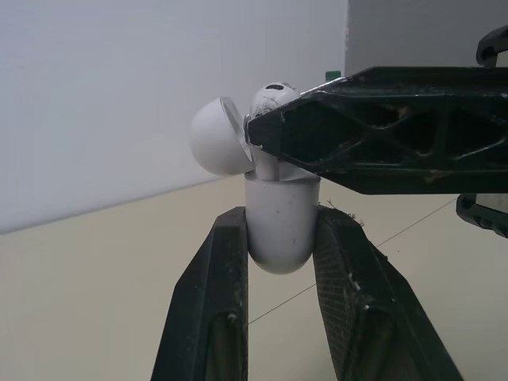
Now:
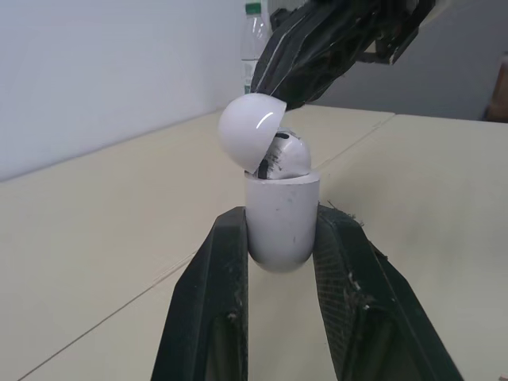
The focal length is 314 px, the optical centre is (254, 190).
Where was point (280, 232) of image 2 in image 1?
moved
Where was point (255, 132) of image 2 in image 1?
moved
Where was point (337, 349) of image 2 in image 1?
on the gripper
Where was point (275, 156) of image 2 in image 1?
moved
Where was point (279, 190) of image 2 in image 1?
moved
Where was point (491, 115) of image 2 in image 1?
out of view
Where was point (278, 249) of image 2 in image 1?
moved
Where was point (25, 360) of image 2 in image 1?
out of view
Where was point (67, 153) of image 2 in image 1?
[143, 191]
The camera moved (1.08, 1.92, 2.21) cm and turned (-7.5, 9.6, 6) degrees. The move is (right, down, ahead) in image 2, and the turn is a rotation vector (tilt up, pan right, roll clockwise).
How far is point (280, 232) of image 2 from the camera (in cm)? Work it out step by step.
In image 1: it moved, so can't triangulate
Depth by eye ≈ 8.1 cm
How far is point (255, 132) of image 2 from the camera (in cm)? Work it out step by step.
In image 1: it moved, so can't triangulate
Depth by eye ≈ 7.8 cm
